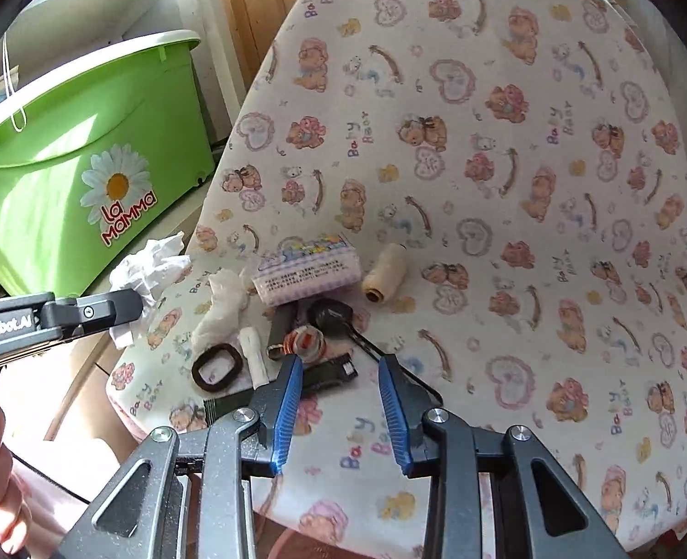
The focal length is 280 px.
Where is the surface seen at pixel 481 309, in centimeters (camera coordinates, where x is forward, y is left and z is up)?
(18.2, -9.8, -2.0)

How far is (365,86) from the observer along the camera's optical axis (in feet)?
0.605

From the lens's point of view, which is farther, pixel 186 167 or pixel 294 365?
pixel 186 167

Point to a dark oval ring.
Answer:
(217, 370)

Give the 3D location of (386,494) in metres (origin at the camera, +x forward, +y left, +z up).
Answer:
(0.108, -0.022, -0.106)

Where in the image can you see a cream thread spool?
(386, 273)

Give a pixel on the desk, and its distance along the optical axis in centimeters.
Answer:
(524, 209), 19.7 centimeters

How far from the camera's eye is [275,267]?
19.1 cm

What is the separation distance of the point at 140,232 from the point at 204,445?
0.376 meters

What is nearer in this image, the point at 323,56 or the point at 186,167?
the point at 323,56

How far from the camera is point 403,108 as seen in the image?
18.4 centimetres

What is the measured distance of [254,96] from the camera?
7.48 inches

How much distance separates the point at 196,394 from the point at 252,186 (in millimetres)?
187

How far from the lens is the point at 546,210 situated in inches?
7.52

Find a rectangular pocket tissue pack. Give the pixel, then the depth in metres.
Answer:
(308,273), 0.191 metres

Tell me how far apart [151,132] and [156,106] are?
41mm

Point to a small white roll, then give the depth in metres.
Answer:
[255,354], 0.173 metres

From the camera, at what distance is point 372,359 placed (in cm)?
17.0

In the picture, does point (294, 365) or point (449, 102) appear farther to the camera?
point (449, 102)

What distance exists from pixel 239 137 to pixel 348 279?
6.09 inches

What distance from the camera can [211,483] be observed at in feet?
0.149

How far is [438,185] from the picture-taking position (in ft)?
0.700

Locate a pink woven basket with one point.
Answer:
[294, 553]
